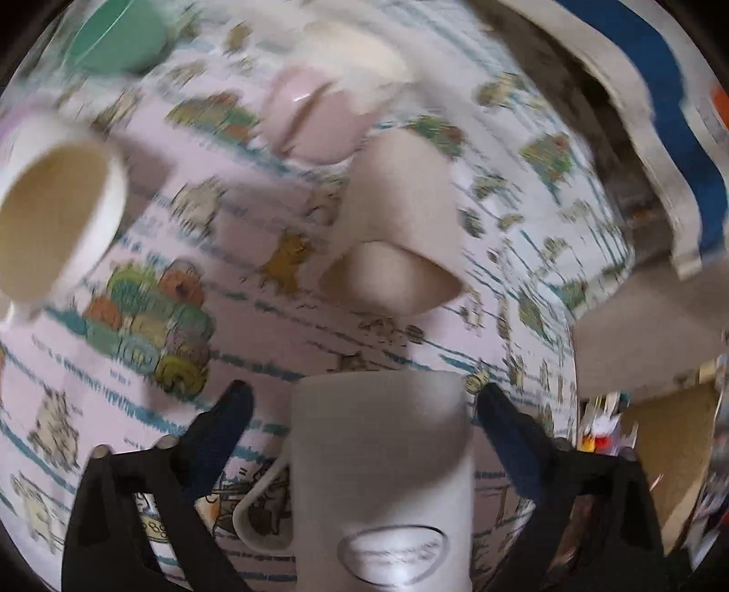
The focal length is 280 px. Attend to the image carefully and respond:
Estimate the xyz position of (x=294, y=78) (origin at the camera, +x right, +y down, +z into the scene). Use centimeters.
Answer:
(-3.5, -11.5, 10.6)

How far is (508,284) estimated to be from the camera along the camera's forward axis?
30.0 cm

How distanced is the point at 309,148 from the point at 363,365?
148 mm

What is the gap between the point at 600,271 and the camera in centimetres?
36.6

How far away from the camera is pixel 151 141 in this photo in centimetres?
12.3

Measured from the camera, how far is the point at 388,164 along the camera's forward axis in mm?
138

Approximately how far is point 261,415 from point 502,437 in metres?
0.11

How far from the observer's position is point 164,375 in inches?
4.11

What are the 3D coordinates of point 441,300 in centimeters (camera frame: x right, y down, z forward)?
(4.4, -0.2, 15.5)

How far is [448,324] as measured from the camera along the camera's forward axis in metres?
0.21

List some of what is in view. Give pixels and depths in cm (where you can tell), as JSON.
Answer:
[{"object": "beige cup", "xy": [401, 227], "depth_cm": 11.7}, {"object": "pink mug", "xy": [315, 119], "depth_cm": 14.2}, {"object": "green bowl", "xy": [119, 41]}, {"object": "white cup", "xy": [59, 205]}, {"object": "white mug", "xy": [380, 474], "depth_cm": 7.4}]

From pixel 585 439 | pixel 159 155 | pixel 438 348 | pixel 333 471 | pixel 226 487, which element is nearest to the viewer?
pixel 333 471

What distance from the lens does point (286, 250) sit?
159mm

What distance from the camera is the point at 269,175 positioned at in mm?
168

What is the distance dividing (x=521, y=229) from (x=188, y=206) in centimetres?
38.5

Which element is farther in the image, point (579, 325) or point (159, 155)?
point (579, 325)

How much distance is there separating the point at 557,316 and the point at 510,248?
17.5cm

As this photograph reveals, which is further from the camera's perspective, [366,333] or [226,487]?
[366,333]
